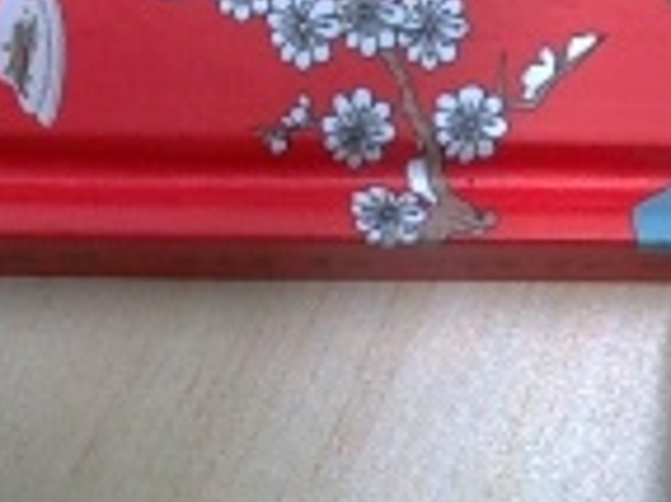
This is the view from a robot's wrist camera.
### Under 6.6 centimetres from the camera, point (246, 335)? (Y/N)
N

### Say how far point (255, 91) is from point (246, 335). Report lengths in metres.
about 0.025 metres

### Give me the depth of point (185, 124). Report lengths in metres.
about 0.086 metres

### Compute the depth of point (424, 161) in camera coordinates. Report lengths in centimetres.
about 8.8 centimetres

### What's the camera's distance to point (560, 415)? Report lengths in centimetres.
about 10.0 centimetres

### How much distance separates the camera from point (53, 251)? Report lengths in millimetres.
about 85 millimetres

